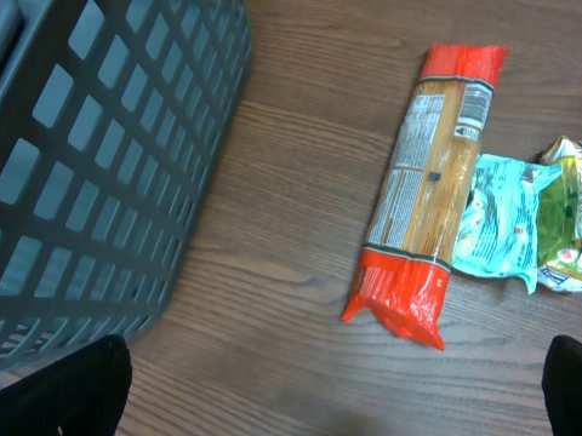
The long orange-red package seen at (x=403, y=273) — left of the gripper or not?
No.
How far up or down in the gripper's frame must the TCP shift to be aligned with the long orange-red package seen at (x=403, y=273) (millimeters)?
Move 114 millimeters down.
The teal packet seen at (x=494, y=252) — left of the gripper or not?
No.
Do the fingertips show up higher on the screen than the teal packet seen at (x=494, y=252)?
No.
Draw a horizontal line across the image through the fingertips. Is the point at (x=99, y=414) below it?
Yes.
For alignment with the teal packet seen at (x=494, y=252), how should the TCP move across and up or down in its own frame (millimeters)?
You'd move 141 millimeters right and 103 millimeters down.
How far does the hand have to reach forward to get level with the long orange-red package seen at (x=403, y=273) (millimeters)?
Close to 206 millimeters.
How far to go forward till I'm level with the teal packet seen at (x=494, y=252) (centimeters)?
The teal packet seen at (x=494, y=252): 22.1 centimeters.
